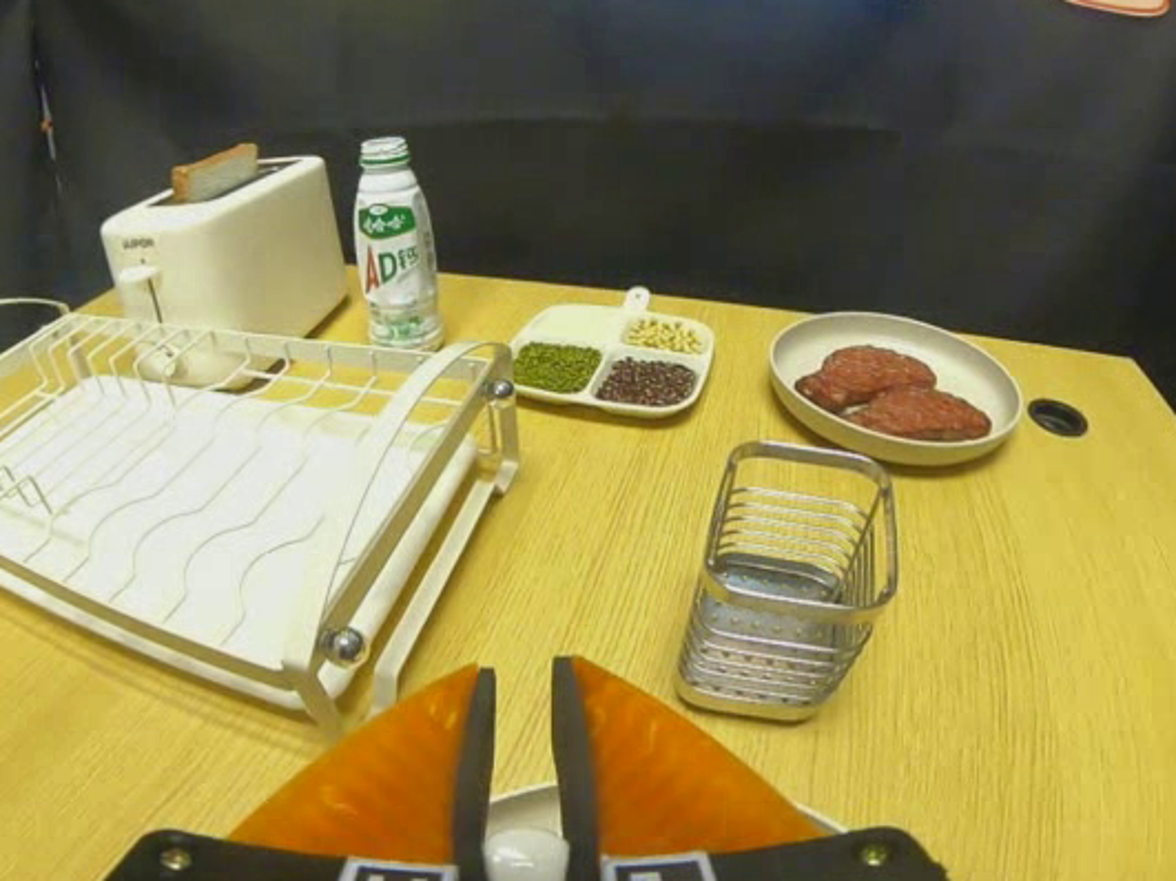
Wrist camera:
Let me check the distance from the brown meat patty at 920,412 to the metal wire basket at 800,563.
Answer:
20.6cm
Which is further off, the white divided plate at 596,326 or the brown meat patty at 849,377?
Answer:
The white divided plate is further away.
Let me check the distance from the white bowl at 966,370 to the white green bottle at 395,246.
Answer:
About 47.5cm, straight-line.
